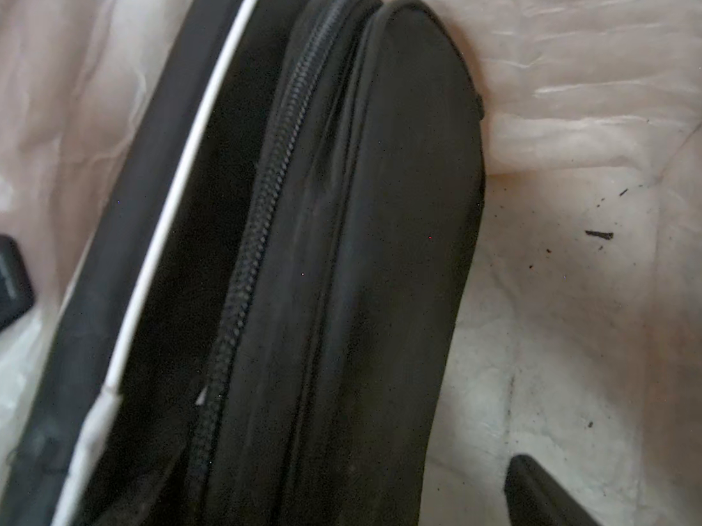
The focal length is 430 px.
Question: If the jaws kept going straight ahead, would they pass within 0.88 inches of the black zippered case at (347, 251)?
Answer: no

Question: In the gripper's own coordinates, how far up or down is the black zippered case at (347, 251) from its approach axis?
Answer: up 1.4 inches

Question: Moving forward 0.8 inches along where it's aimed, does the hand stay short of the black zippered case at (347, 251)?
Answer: yes

